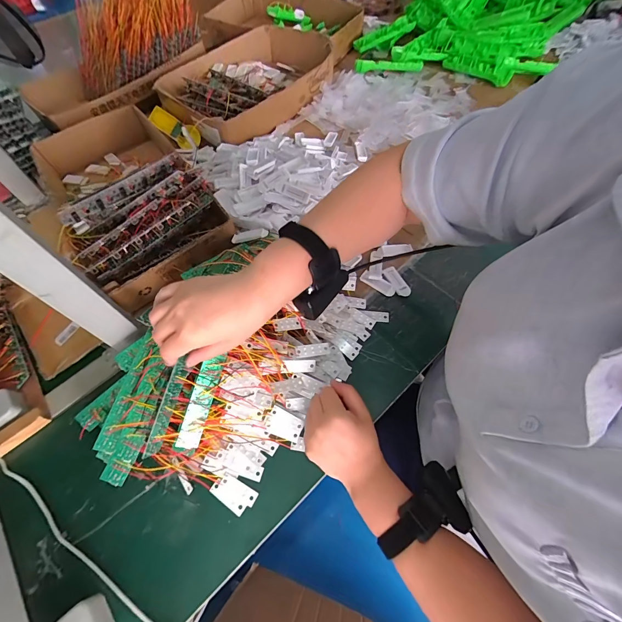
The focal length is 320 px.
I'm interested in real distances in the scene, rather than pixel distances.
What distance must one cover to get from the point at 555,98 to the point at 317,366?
0.35 m

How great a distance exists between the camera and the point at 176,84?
73.4 centimetres

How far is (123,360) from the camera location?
40.9cm

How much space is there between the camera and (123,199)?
0.47 meters

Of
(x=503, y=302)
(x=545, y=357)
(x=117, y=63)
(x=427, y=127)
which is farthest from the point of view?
(x=117, y=63)

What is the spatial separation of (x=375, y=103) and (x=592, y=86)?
2.086 ft

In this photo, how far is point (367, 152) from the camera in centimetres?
66.6

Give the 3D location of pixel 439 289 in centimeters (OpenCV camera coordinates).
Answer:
(20.3, -3.3, 50.3)

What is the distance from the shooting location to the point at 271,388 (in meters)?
0.39

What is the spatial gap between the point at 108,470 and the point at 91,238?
33.0 cm

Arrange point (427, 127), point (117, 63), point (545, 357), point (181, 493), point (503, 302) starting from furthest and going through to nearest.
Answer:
point (117, 63), point (427, 127), point (181, 493), point (503, 302), point (545, 357)

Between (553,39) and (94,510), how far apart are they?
1.28 metres

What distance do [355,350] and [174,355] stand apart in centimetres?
24.7

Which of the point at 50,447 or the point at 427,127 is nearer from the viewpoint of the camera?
the point at 50,447

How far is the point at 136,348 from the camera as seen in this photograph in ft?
1.37

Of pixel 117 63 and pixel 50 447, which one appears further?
pixel 117 63

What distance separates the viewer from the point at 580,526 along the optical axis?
18.5 centimetres

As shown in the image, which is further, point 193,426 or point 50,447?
point 50,447

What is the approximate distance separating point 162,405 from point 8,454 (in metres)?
0.24

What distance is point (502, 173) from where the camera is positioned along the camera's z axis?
246 millimetres

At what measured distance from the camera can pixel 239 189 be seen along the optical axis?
52.6cm

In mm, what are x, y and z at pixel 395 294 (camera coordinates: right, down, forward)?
(133, -25, 500)

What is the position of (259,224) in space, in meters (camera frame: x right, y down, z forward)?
(-0.081, -0.137, 0.499)
